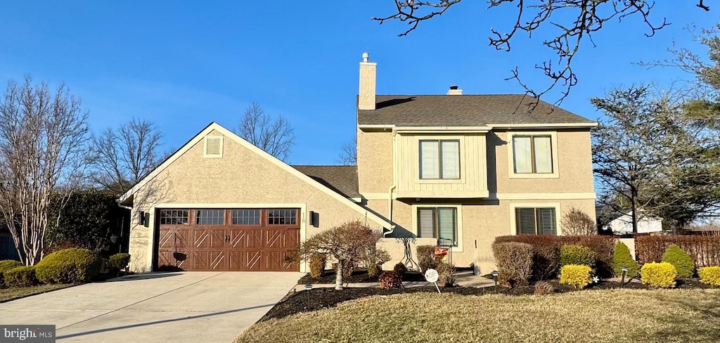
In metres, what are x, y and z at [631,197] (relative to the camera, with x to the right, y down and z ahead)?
(13.03, 1.23, 22.72)

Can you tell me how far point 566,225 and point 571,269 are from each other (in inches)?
246

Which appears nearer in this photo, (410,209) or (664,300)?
(664,300)

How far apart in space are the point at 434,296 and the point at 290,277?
575cm

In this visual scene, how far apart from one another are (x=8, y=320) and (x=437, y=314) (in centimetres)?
733

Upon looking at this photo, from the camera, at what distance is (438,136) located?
17000 millimetres

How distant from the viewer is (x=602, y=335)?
6.76 metres

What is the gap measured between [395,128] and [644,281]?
8919 mm

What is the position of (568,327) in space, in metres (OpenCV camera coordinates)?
(3.14, 2.36, 7.14)

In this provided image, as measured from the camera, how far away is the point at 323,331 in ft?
23.0

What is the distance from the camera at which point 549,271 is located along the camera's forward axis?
12.2 metres

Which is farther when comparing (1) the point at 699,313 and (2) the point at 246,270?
(2) the point at 246,270

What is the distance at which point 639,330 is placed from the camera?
7.04 meters

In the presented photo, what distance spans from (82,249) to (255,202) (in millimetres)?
5134

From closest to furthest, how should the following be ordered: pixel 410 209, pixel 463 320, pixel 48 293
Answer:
pixel 463 320
pixel 48 293
pixel 410 209

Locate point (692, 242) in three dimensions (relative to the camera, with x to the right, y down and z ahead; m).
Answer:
(9.41, 2.00, 13.40)

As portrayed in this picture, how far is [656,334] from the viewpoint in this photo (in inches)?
270

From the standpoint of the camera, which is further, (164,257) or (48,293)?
(164,257)

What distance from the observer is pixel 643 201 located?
22219 millimetres

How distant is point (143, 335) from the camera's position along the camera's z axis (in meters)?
7.13

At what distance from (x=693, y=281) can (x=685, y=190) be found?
35.5 ft

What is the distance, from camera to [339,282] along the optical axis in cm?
1082

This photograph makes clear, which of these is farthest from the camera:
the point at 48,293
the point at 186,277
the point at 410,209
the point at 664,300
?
the point at 410,209
